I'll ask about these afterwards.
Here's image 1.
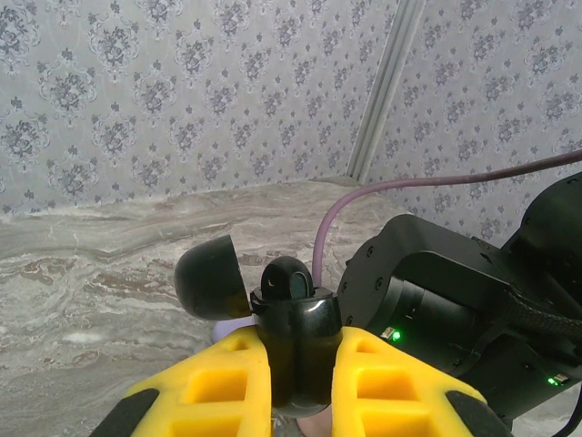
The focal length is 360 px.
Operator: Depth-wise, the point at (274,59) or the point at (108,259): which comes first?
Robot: The point at (108,259).
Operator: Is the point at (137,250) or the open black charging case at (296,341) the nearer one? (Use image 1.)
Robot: The open black charging case at (296,341).
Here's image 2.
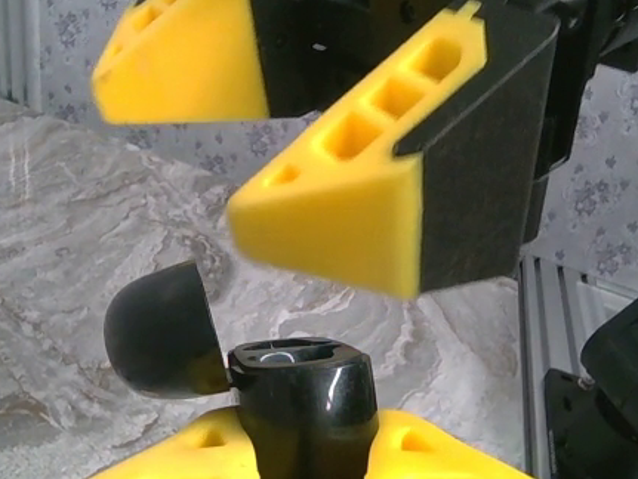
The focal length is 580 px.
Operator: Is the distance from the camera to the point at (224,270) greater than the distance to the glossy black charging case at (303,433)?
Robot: Yes.
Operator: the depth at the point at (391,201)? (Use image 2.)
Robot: 9.3 centimeters.
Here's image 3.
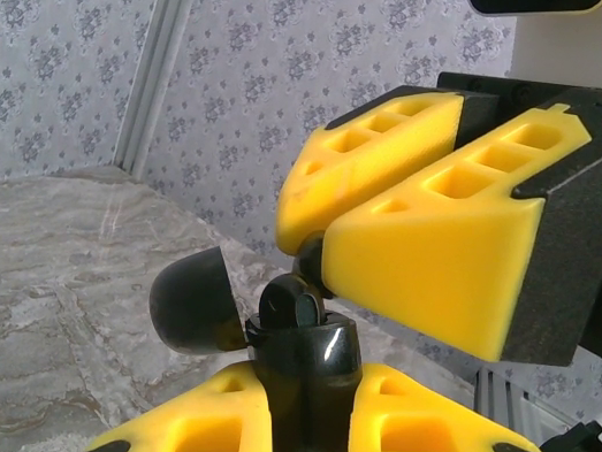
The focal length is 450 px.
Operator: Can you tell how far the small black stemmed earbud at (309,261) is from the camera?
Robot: 8.9 centimeters.
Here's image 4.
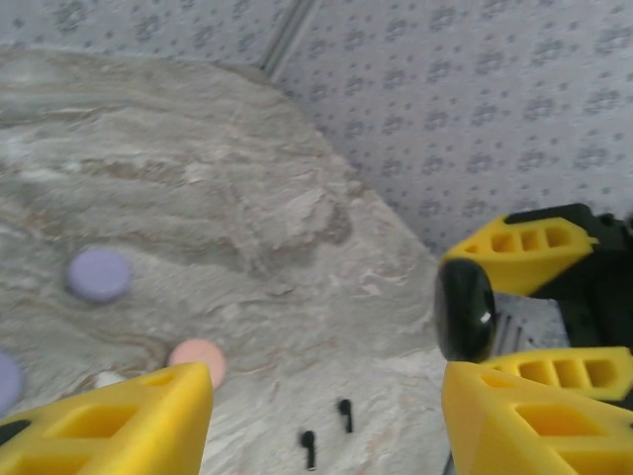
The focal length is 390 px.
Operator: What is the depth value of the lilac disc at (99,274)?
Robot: 32.8 centimeters.
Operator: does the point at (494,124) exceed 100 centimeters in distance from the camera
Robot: No.
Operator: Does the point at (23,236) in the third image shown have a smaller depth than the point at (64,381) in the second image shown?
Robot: No.
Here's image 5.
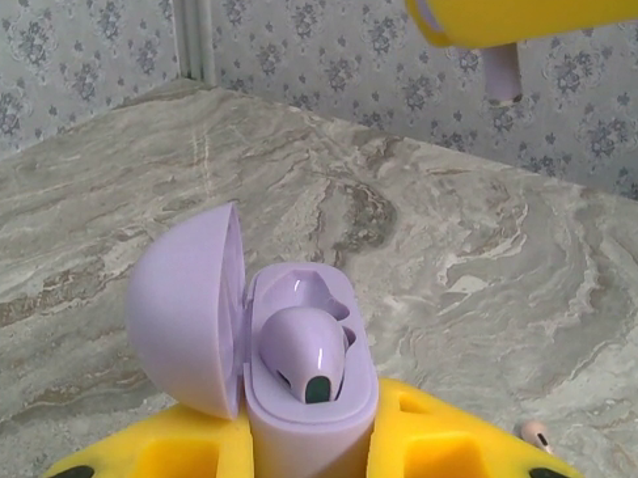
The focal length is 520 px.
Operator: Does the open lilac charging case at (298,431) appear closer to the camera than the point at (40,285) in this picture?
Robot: Yes.
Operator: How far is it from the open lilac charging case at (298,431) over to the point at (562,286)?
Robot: 42.6 centimeters.
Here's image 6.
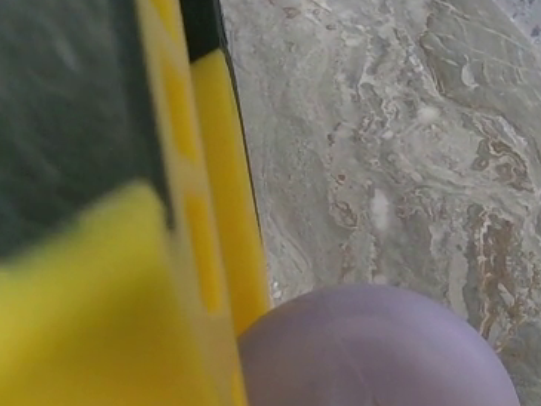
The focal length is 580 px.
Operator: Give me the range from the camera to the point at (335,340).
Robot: 8.1 centimeters.
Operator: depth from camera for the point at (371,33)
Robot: 48.7 centimeters.
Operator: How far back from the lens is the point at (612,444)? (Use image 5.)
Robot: 33.1 centimeters.
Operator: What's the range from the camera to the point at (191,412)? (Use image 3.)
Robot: 7.4 centimeters.
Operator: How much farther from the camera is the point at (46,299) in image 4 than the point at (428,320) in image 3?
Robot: 22.7 centimeters.
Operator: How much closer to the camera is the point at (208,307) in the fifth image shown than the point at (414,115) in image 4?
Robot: 66.7 centimeters.
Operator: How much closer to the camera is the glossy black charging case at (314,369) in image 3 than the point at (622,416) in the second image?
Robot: 32.0 centimeters.
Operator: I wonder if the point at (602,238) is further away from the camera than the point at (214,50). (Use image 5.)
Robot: No.
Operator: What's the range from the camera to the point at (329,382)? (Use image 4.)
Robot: 42.2 centimeters.
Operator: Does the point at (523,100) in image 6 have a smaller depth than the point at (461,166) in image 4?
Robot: Yes.
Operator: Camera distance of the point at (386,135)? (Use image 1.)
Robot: 89.6 centimeters.
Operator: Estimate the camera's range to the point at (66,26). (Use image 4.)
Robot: 49.4 centimeters.
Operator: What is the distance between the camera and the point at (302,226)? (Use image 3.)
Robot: 9.6 centimeters.
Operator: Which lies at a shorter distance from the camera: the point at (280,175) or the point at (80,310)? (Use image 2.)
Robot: The point at (280,175).
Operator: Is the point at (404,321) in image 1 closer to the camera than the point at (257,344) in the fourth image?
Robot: Yes.
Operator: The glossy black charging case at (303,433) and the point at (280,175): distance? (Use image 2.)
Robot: 4.0 centimeters.
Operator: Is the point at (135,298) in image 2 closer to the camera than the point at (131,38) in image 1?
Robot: Yes.
